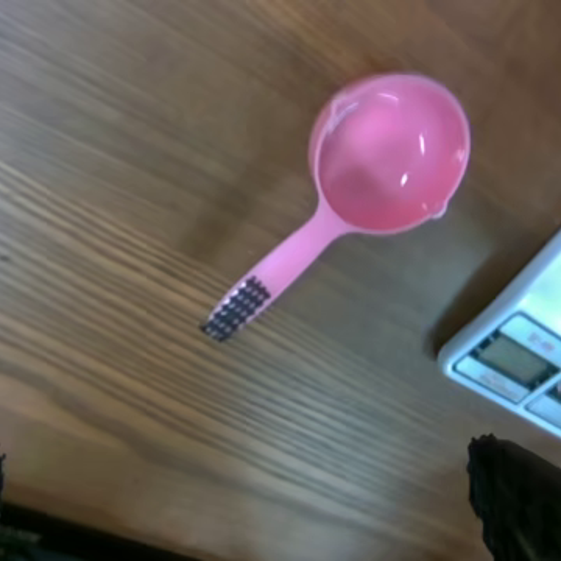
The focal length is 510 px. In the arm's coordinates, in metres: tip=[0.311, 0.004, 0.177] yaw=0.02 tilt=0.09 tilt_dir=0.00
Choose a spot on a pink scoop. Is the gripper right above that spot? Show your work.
Pink scoop: at (390, 141)
Where the gripper would land: (213, 187)
Error right in the image ~ 0.091 m
Error up in the image ~ 0.024 m
Image right, in the arm's axes = (cos(yaw), sin(yaw)) = (cos(0.02), sin(0.02)) = (1.000, 0.020)
Image up, in the arm's axes = (-sin(yaw), cos(yaw)) = (-0.020, 1.000)
Move = error right * image right + error up * image up = 0.091 * (1.000, 0.020) + 0.024 * (-0.020, 1.000) = (0.091, 0.026) m
Target = tip + move = (0.311, 0.004) + (0.091, 0.026) = (0.402, 0.030) m
Distance to move = sqrt(0.091**2 + 0.026**2) = 0.095 m
Lined up (within 0.02 m)? 0.095 >= 0.02, so no
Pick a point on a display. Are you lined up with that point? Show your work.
Display: at (504, 356)
Where the gripper would land: (213, 187)
Error right in the image ~ 0.179 m
Error up in the image ~ -0.106 m
Image right, in the arm's axes = (cos(yaw), sin(yaw)) = (cos(0.02), sin(0.02)) = (1.000, 0.020)
Image up, in the arm's axes = (-sin(yaw), cos(yaw)) = (-0.020, 1.000)
Move = error right * image right + error up * image up = 0.179 * (1.000, 0.020) + (-0.106) * (-0.020, 1.000) = (0.181, -0.102) m
Target = tip + move = (0.311, 0.004) + (0.181, -0.102) = (0.492, -0.098) m
Distance to move = sqrt(0.181**2 + (-0.102)**2) = 0.208 m
Lined up (within 0.02 m)? 0.208 >= 0.02, so no
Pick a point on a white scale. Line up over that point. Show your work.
White scale: at (546, 356)
Where the gripper would land: (213, 187)
Error right in the image ~ 0.206 m
Error up in the image ~ -0.106 m
Image right, in the arm's axes = (cos(yaw), sin(yaw)) = (cos(0.02), sin(0.02)) = (1.000, 0.020)
Image up, in the arm's axes = (-sin(yaw), cos(yaw)) = (-0.020, 1.000)
Move = error right * image right + error up * image up = 0.206 * (1.000, 0.020) + (-0.106) * (-0.020, 1.000) = (0.208, -0.102) m
Target = tip + move = (0.311, 0.004) + (0.208, -0.102) = (0.519, -0.098) m
Distance to move = sqrt(0.208**2 + (-0.102)**2) = 0.232 m
Lined up to begin with (within 0.02 m)? 0.232 >= 0.02, so no
